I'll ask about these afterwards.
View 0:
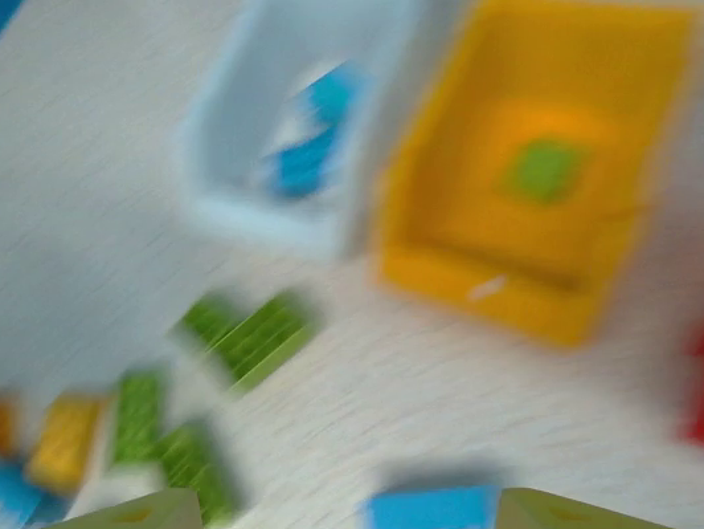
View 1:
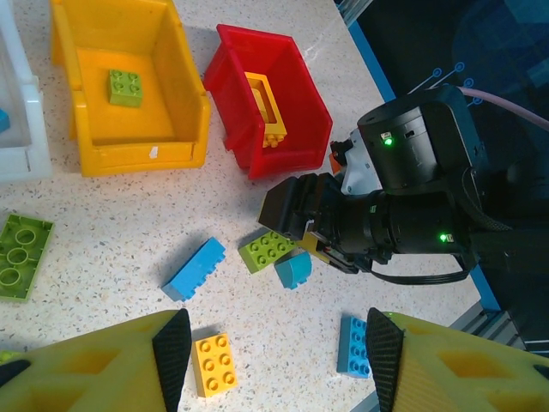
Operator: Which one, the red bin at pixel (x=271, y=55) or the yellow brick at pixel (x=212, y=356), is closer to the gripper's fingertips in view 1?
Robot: yellow brick
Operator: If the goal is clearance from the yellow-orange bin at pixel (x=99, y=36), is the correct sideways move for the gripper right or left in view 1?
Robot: right
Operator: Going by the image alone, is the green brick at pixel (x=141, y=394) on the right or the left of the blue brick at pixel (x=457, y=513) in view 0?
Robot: left
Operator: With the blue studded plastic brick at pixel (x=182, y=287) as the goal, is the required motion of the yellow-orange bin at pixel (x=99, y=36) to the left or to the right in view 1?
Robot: right
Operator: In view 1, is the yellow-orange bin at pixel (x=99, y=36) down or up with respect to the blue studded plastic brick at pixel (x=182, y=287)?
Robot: up
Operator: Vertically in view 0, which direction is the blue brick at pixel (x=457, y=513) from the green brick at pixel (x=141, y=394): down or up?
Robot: down
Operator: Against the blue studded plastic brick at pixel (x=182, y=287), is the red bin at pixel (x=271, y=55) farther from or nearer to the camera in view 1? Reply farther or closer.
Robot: farther
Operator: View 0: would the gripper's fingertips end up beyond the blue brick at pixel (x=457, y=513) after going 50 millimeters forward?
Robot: nope
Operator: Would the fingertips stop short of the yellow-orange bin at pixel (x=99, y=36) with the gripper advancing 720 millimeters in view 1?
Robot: nope
